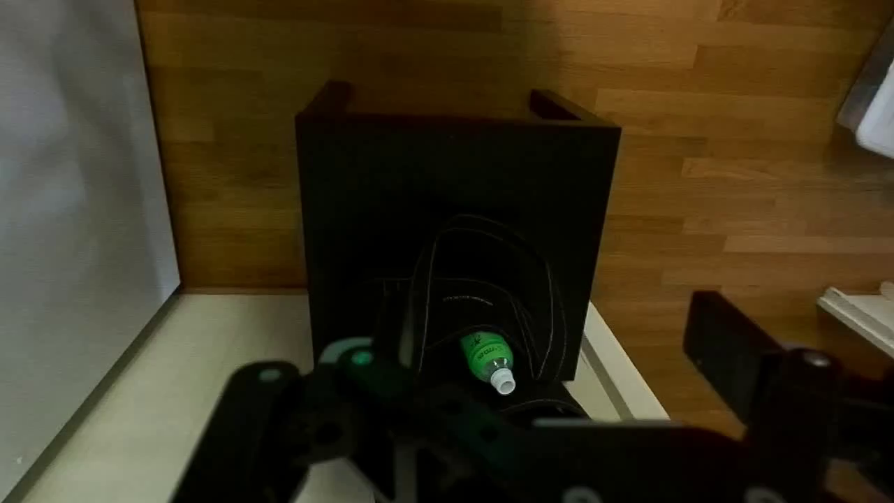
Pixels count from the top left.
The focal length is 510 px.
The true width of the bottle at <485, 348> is 62 mm.
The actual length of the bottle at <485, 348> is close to 98 mm.
